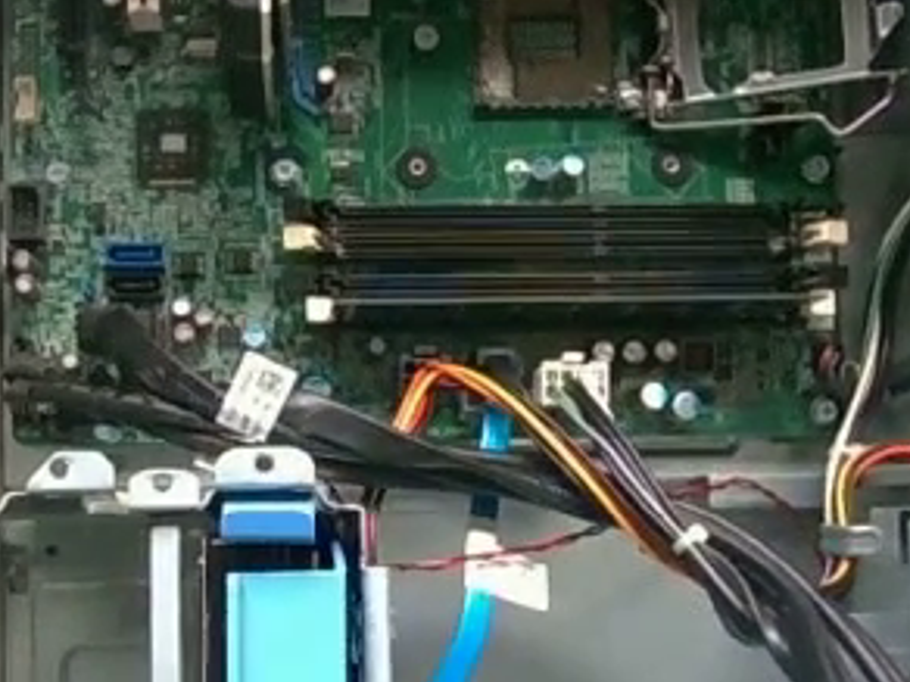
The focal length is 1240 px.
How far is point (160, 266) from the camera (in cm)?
35.4
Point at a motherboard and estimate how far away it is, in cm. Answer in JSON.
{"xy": [568, 57], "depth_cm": 36.3}
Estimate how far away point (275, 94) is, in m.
0.33
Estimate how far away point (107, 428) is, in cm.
35.3
